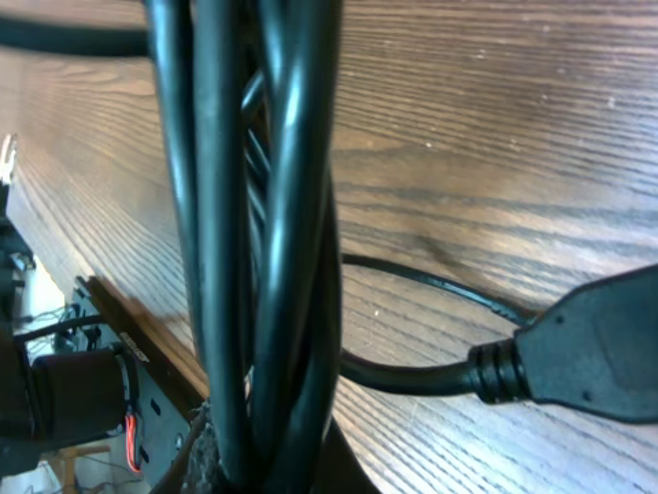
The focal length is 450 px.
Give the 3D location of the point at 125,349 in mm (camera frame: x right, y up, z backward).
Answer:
(-159, -80, -332)

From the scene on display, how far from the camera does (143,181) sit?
38.5 cm

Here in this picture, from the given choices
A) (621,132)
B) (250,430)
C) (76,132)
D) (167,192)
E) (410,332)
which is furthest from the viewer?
(76,132)

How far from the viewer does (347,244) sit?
0.237 metres

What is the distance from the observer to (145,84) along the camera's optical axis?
389mm

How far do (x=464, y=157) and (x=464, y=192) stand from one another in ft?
0.051

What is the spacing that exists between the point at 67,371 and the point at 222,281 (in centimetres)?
29.5

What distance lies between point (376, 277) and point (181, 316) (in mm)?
181

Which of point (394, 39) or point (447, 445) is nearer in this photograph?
point (447, 445)

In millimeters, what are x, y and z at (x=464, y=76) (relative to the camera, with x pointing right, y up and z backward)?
(58, 74, -200)

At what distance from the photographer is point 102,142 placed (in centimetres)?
44.8

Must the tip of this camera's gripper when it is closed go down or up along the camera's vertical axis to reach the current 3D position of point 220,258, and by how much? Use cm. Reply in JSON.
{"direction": "up", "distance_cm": 3.3}

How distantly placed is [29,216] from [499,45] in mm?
664

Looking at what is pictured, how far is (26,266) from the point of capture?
3320mm

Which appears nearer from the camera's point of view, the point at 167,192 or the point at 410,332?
the point at 410,332

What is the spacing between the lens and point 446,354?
0.201m

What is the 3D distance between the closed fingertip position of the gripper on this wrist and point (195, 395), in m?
0.245

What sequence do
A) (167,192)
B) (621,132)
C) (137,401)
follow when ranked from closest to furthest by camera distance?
(621,132) < (137,401) < (167,192)

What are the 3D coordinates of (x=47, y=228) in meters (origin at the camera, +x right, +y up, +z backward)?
(-0.377, 0.025, -0.557)

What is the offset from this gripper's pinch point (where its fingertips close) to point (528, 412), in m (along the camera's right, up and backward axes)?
(0.086, -0.029, -0.084)

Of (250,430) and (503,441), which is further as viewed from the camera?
(503,441)

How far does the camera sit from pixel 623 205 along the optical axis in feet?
0.533

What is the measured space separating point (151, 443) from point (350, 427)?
0.524 feet

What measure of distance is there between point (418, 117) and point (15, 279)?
13.230 feet

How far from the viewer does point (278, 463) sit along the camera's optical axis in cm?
6.6

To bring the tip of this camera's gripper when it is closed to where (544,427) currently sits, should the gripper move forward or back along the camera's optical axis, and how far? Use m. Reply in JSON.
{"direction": "forward", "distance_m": 0.081}

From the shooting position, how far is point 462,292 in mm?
197
